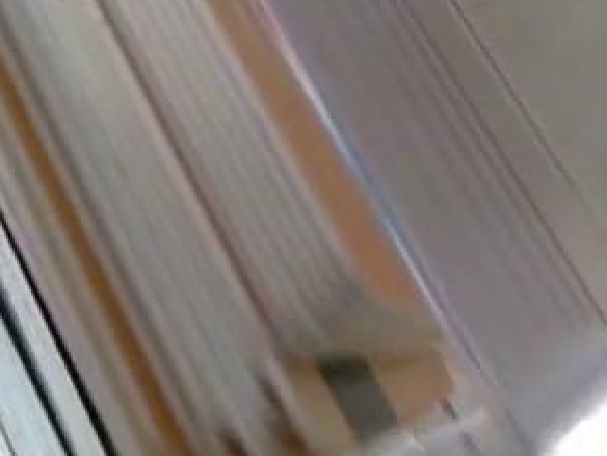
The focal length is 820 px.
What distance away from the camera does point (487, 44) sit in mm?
118

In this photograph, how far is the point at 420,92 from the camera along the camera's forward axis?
128 mm

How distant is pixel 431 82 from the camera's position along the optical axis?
126 millimetres

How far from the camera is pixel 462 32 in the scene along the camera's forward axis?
121 millimetres

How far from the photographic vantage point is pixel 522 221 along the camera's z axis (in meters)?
0.119
